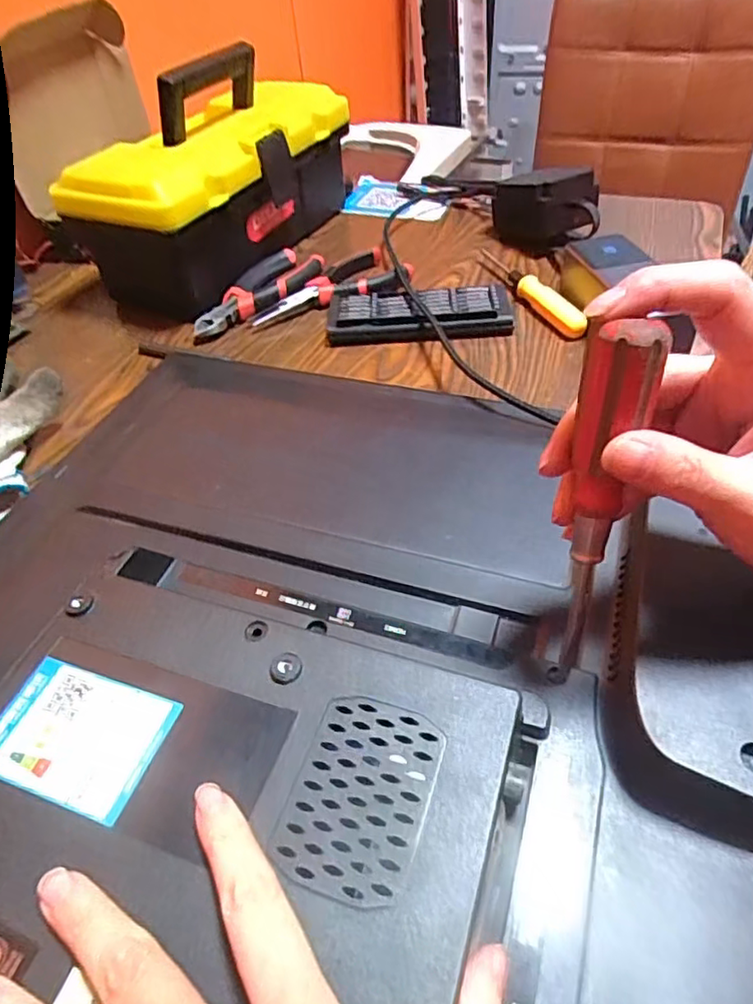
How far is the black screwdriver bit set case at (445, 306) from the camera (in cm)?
54.5
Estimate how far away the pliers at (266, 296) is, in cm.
57.9
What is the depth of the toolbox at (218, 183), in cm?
60.3
